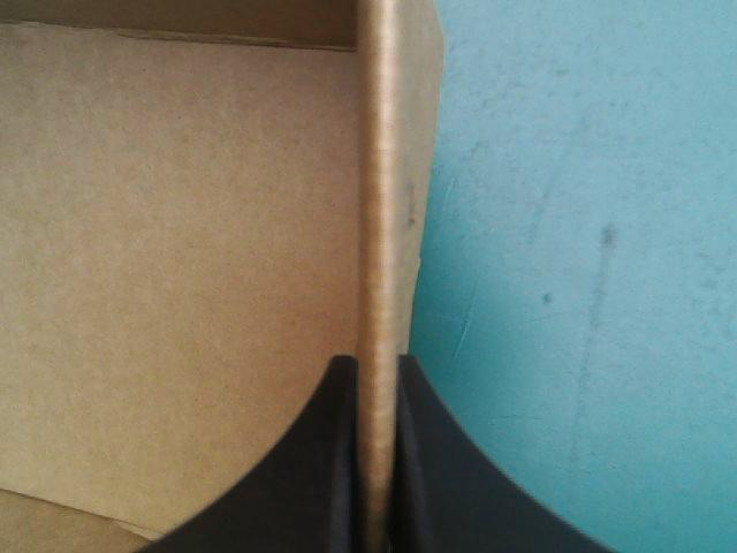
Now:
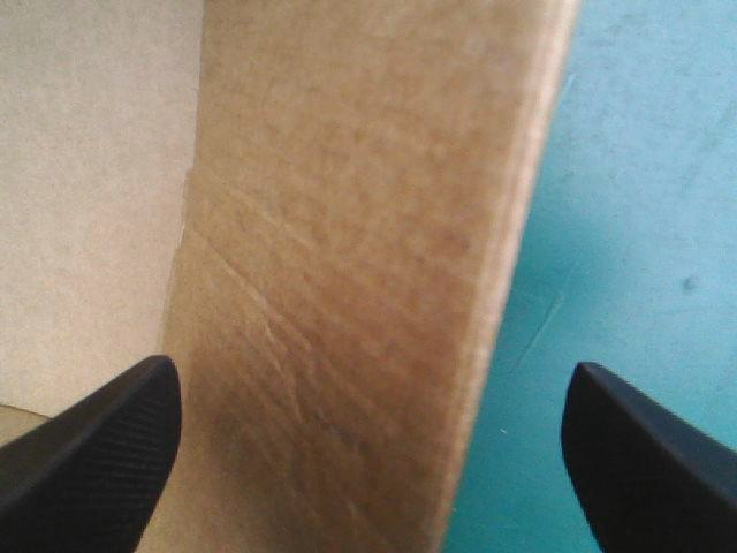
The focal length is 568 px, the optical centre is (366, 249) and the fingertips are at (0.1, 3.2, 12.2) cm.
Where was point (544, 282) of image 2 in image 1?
[457, 308]
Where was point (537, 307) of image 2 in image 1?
[455, 325]
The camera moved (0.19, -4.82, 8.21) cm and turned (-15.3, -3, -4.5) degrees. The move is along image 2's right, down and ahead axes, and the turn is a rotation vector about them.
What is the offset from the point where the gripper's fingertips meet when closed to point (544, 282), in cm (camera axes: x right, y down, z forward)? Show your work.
In image 1: (457, 308)
Lens distortion: small
Without the rotation = (457, 308) rotated by (15.3, 3, 4.5) degrees = (490, 164)
Disparity in y = 164 - 282 = -118 px
Pixels from centre = 164 - 249 = -85 px
Depth = (focal length × move down - pixels from centre × move ahead) / disparity = (568 × (-4.82) - (-85) × 8.21) / (-118) = (-2737.76 - (-697.85)) / (-118) = -2039.91 / (-118) = 17.3 cm
Right of the camera = (x - centre x) × depth / focal length = (544 - 366) × 17.3 / 568 = 5.4 cm
Down from the camera = (y - centre y) × depth / focal length = (282 - 249) × 17.3 / 568 = 1.0 cm
Offset = (right, down, depth) - fingertips = (5.4, 1.0, 17.3) - (0.1, 3.2, 12.2) = (5.3, -2.2, 5.1) cm
Between the fingers? no
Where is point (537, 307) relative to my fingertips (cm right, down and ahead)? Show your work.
In image 1: (455, 325)
Lens distortion: small
Without the rotation = (455, 325) rotated by (15.3, 3, 4.5) degrees = (485, 181)
Disparity in y = 181 - 307 = -126 px
Pixels from centre = 181 - 249 = -68 px
Depth = (focal length × move down - pixels from centre × move ahead) / disparity = (568 × (-4.82) - (-68) × 8.21) / (-126) = (-2737.76 - (-558.28)) / (-126) = -2179.48 / (-126) = 17.3 cm
Right of the camera = (x - centre x) × depth / focal length = (537 - 366) × 17.3 / 568 = 5.2 cm
Down from the camera = (y - centre y) × depth / focal length = (307 - 249) × 17.3 / 568 = 1.8 cm
Offset = (right, down, depth) - fingertips = (5.2, 1.8, 17.3) - (0.1, 3.2, 12.2) = (5.1, -1.4, 5.1) cm
Between the fingers? no
